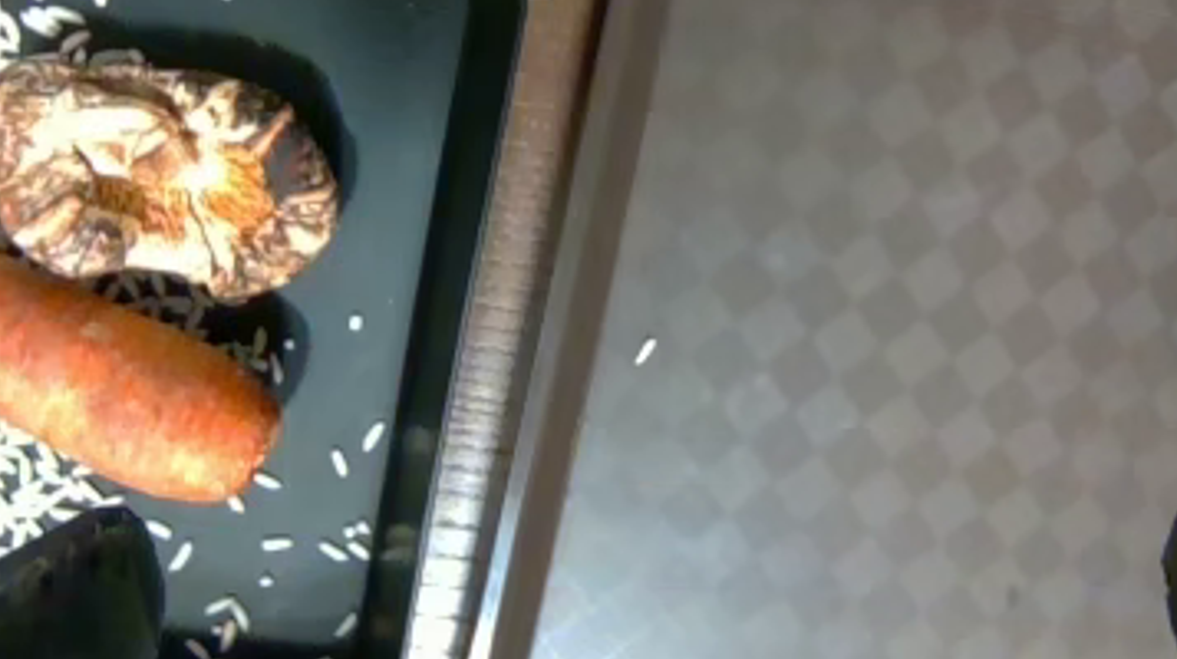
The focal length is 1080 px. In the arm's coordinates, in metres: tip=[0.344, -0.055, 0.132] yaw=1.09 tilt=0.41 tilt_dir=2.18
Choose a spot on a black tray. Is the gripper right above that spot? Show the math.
Black tray: pixel (370, 18)
Where the gripper would land: (535, 277)
Error right in the image ≈ -0.034 m
Error up in the image ≈ 0.054 m
Image right, in the arm's axes = (cos(yaw), sin(yaw)) = (cos(1.09), sin(1.09)) = (0.462, 0.887)
Image up, in the arm's axes = (-sin(yaw), cos(yaw)) = (-0.887, 0.462)
Move = error right × image right + error up × image up = -0.034 × (0.462, 0.887) + 0.054 × (-0.887, 0.462) = (-0.064, -0.005) m
Goal = tip + move = (0.344, -0.055) + (-0.064, -0.005) = (0.280, -0.060) m
Distance to move = √((-0.064)² + (-0.005)²) = 0.064 m
Lined up (within 0.02 m)? 0.064 ≥ 0.02, so no
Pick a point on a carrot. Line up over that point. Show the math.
Carrot: pixel (107, 380)
Where the gripper would land: (535, 277)
Error right in the image ≈ -0.079 m
Error up in the image ≈ -0.012 m
Image right, in the arm's axes = (cos(yaw), sin(yaw)) = (cos(1.09), sin(1.09)) = (0.462, 0.887)
Image up, in the arm's axes = (-sin(yaw), cos(yaw)) = (-0.887, 0.462)
Move = error right × image right + error up × image up = -0.079 × (0.462, 0.887) + (-0.012) × (-0.887, 0.462) = (-0.026, -0.076) m
Goal = tip + move = (0.344, -0.055) + (-0.026, -0.076) = (0.318, -0.131) m
Distance to move = √((-0.026)² + (-0.076)²) = 0.080 m
Lined up to begin with (within 0.02 m)? 0.080 ≥ 0.02, so no
